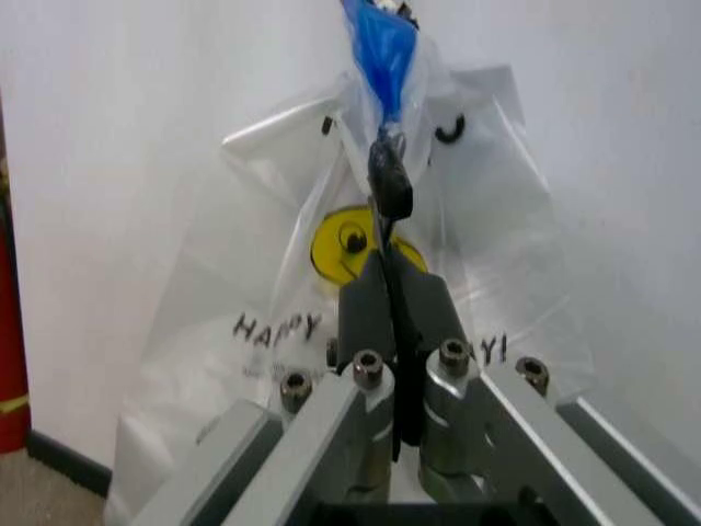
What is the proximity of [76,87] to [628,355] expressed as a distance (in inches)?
34.05

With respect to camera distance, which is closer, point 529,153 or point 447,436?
point 447,436

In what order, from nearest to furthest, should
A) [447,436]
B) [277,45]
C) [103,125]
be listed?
[447,436], [277,45], [103,125]

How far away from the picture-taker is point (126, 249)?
0.616 meters

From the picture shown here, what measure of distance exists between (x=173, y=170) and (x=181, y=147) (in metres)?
0.032

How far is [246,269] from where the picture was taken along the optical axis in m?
0.529

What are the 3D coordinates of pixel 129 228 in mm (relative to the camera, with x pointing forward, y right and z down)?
(608, -375, -51)

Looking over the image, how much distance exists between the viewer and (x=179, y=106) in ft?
1.775

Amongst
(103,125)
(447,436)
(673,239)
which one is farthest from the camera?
(103,125)

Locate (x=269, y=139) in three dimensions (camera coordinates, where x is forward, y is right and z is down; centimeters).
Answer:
(49.3, -10.8, -13.3)

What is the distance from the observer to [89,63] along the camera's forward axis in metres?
0.597

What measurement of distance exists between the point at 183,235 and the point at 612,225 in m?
0.573

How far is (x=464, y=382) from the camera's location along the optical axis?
0.086 metres

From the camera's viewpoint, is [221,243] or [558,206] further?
[221,243]

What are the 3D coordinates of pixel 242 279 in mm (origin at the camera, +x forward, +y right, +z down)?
(534, -158, 14)

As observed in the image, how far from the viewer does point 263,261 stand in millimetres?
517

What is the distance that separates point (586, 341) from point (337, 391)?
407 mm

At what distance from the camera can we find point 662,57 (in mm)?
337

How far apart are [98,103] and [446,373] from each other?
721 millimetres

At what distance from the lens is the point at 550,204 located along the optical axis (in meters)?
0.380

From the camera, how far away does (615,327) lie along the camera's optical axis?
375 millimetres

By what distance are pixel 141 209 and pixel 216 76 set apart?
8.70 inches

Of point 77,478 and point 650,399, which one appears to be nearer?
point 650,399
